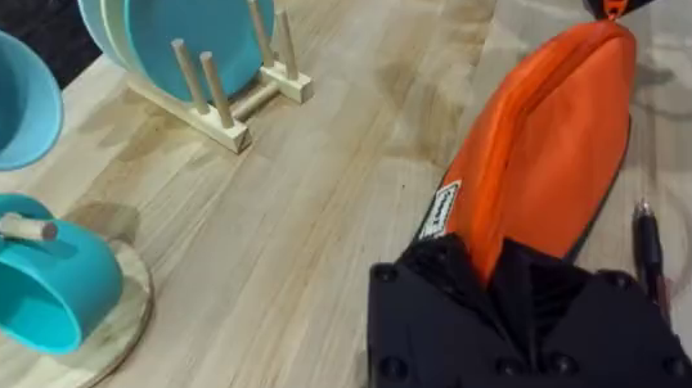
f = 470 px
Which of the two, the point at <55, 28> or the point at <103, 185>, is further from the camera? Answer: the point at <55, 28>
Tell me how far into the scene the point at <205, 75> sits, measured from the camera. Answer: ~29.9 cm
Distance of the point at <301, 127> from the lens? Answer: ~35.3 cm
